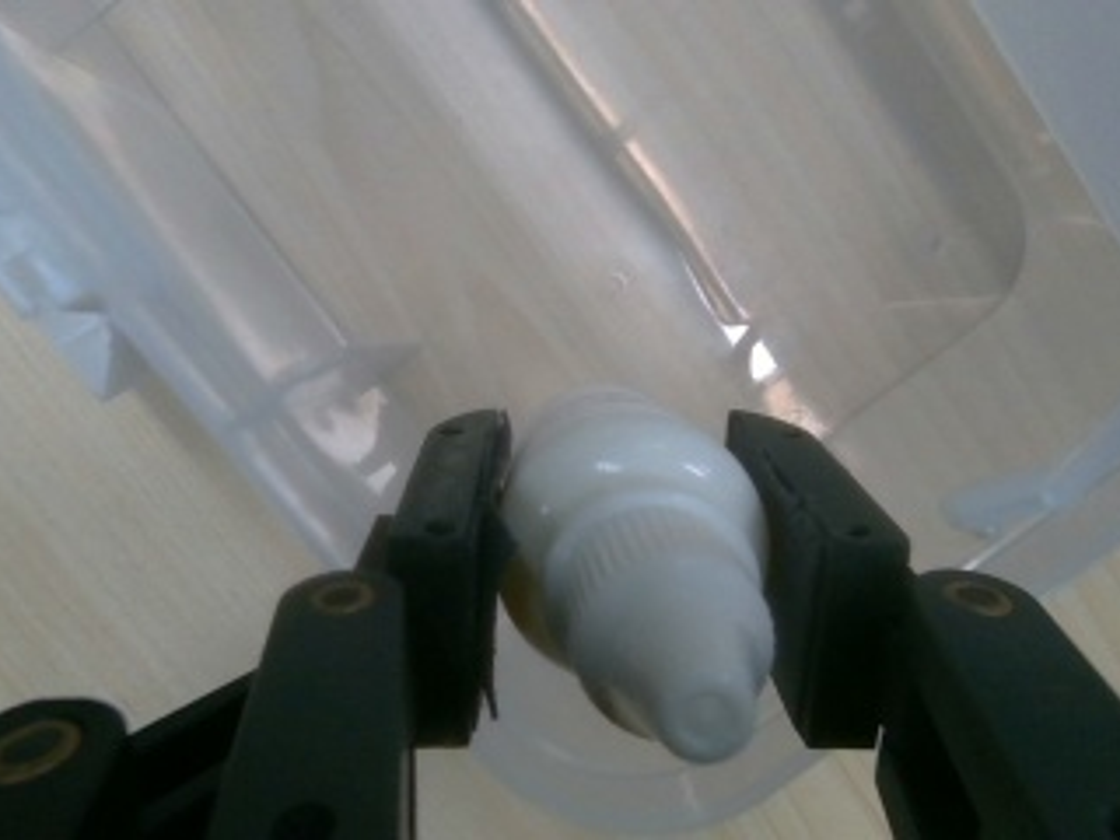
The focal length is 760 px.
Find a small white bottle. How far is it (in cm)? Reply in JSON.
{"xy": [631, 516], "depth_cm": 7.7}
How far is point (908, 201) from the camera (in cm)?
21.9
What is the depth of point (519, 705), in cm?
23.6
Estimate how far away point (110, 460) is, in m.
0.221
